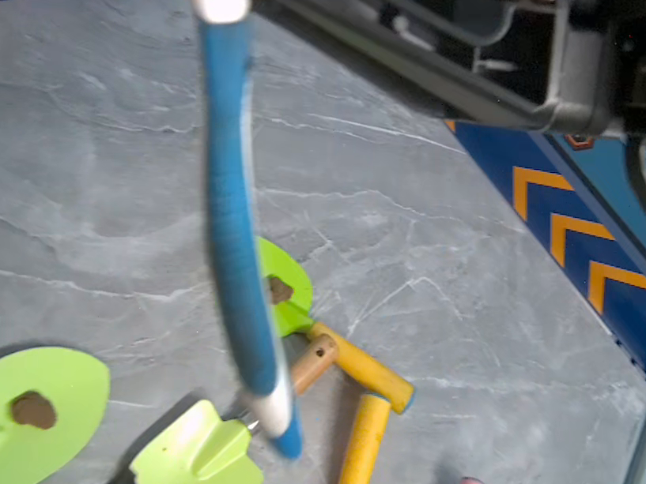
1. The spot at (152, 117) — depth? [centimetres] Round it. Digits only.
51
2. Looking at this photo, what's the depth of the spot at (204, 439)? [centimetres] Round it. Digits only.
40
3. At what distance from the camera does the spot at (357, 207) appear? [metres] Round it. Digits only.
0.57
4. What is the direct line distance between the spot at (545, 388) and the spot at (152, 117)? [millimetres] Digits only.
478
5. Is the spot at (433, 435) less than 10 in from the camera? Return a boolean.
false
